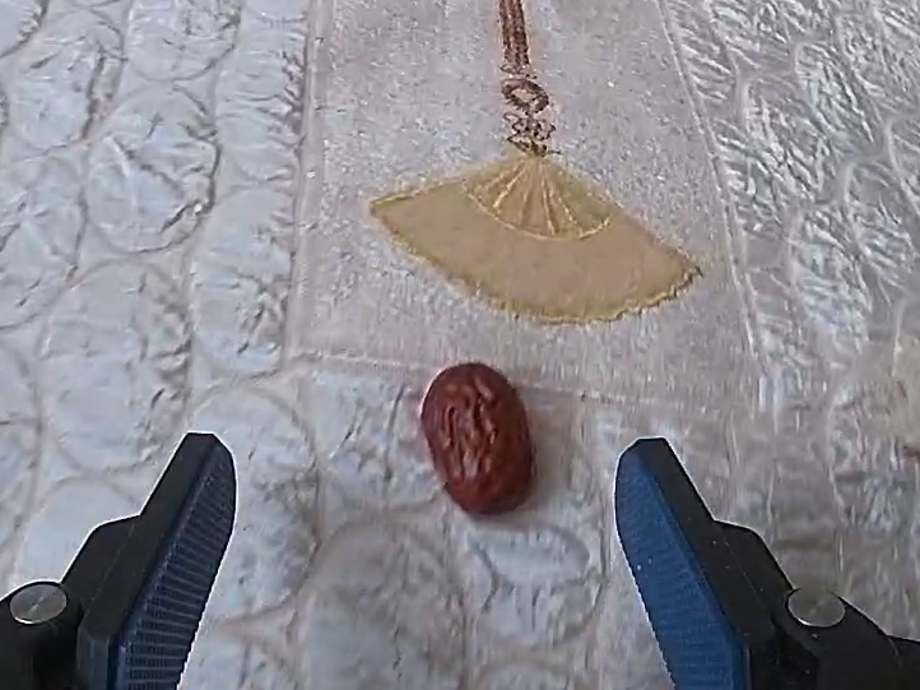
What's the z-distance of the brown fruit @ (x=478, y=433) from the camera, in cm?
13.8 cm
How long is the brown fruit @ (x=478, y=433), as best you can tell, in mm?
28 mm
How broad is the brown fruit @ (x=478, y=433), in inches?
0.7 in
